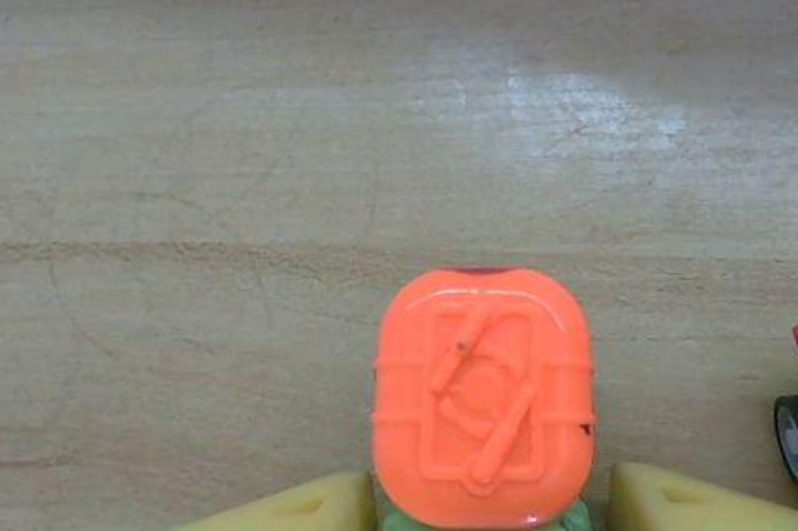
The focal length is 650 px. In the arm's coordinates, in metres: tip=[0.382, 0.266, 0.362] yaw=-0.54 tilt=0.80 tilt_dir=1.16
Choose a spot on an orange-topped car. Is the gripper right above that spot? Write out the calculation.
Orange-topped car: pixel (485, 413)
Spot straight below the gripper: (492, 498)
Offset right in the picture ≈ 0.004 m
Offset up in the picture ≈ 0.009 m
Picture right, in the arm's axes = (cos(yaw), sin(yaw)) = (cos(-0.54), sin(-0.54)) = (0.858, -0.514)
Picture up, in the arm's axes = (-sin(yaw), cos(yaw)) = (0.514, 0.858)
Move = offset right × picture right + offset up × picture up = 0.004 × (0.858, -0.514) + 0.009 × (0.514, 0.858) = (0.008, 0.006) m
Goal = tip + move = (0.382, 0.266) + (0.008, 0.006) = (0.390, 0.272) m
Distance to move = √(0.008² + 0.006²) = 0.010 m
Lined up (within 0.02 m)? 0.010 < 0.02, so yes
